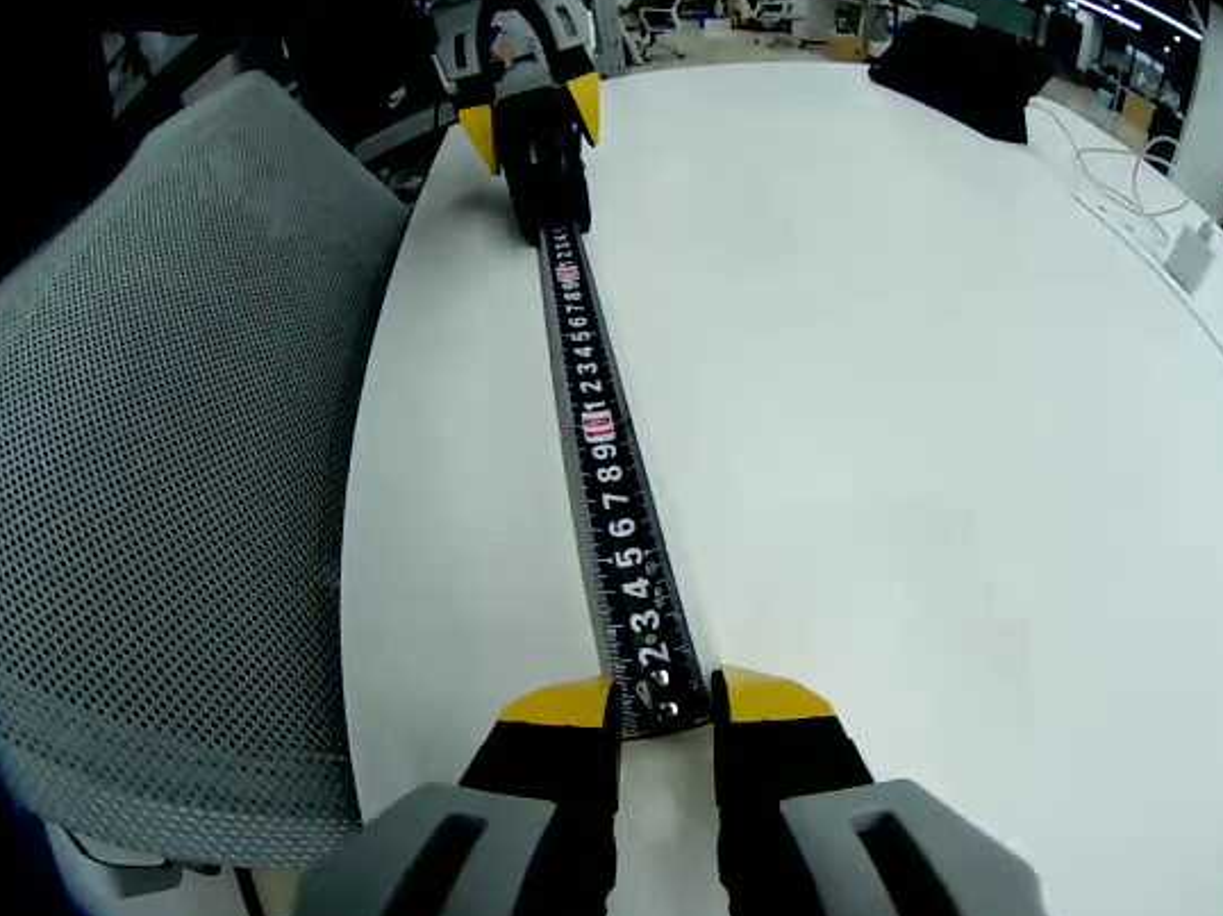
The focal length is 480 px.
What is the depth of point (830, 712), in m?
0.081
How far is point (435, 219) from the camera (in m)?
0.312
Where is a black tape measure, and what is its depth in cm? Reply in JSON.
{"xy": [642, 628], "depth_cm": 12.8}
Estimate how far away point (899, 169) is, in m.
0.286
